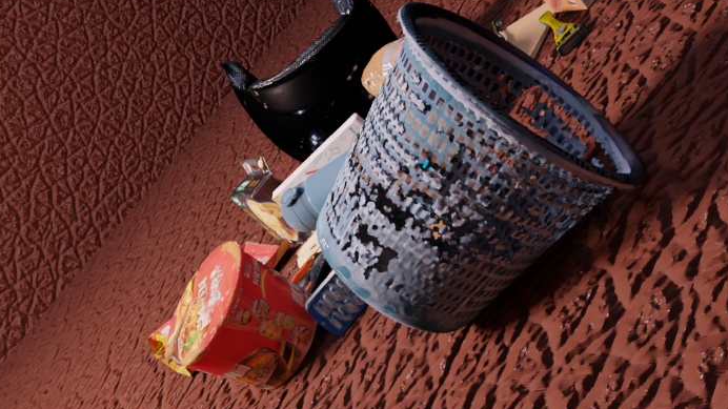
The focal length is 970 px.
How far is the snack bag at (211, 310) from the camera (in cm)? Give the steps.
Edge pixels: (259, 243), (167, 366)
True span ≈ 20.7 cm
Span in pixels = √((259 - 167)² + (366 - 243)²) = 154 px
Depth = focal length × true span / span in pixels = 970 × 20.7 / 154 = 130.4 cm
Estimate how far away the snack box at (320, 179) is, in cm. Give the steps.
Edge pixels: (356, 113), (300, 233)
True span ≈ 17.3 cm
Span in pixels = √((356 - 300)² + (233 - 113)²) = 132 px
Depth = focal length × true span / span in pixels = 970 × 17.3 / 132 = 127.1 cm
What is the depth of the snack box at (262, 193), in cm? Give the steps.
Edge pixels: (243, 160), (301, 242)
True span ≈ 13.8 cm
Span in pixels = √((301 - 243)² + (242 - 160)²) = 100 px
Depth = focal length × true span / span in pixels = 970 × 13.8 / 100 = 133.9 cm
